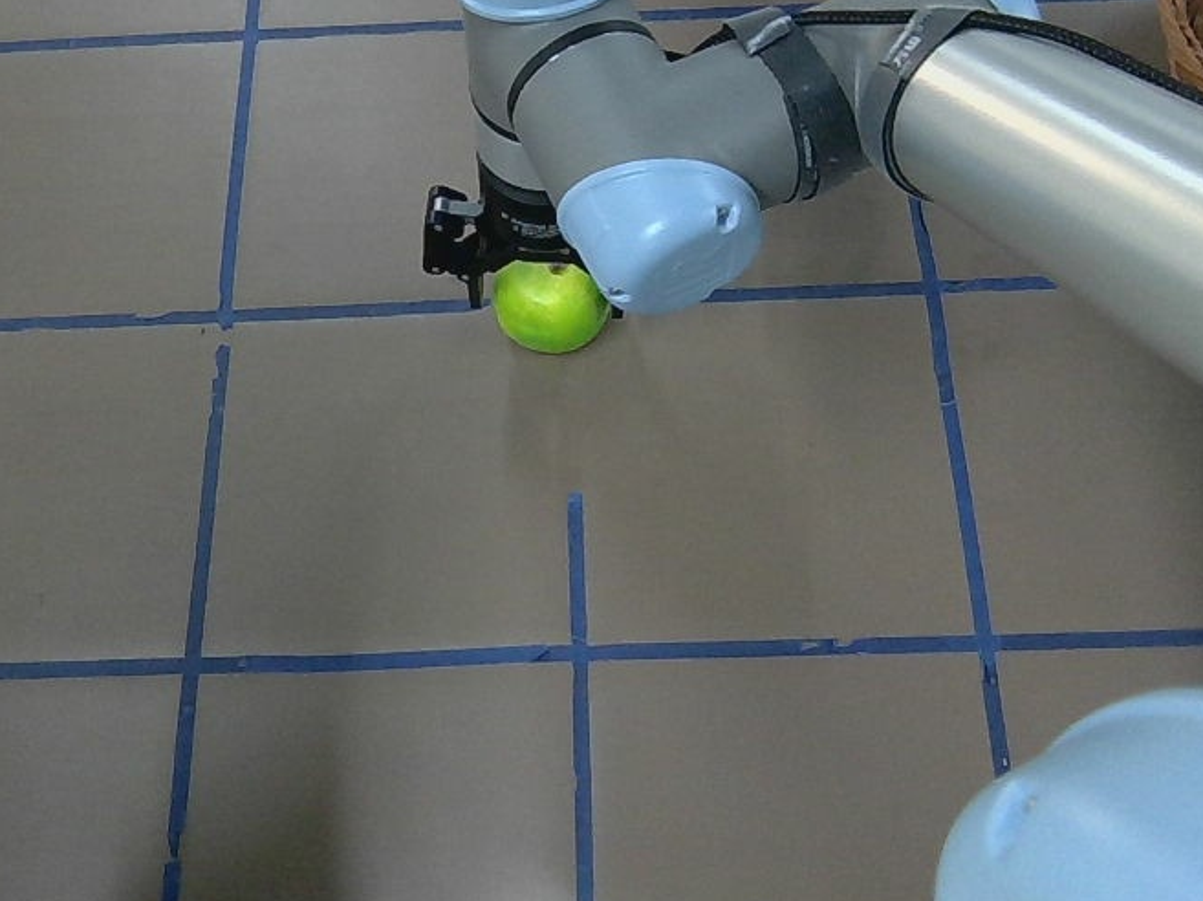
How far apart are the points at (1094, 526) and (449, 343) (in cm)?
43.0
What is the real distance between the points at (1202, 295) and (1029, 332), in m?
0.506
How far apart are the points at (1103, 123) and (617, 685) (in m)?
0.474
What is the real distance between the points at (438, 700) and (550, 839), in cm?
10.4
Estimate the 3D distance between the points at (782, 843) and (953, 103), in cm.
46.1
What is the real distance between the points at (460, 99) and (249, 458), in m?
0.308
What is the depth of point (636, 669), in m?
0.778
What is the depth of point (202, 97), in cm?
97.7
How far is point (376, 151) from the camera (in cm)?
94.6
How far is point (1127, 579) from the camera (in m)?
0.785
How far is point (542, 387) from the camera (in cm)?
86.2
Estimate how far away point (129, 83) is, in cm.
98.4
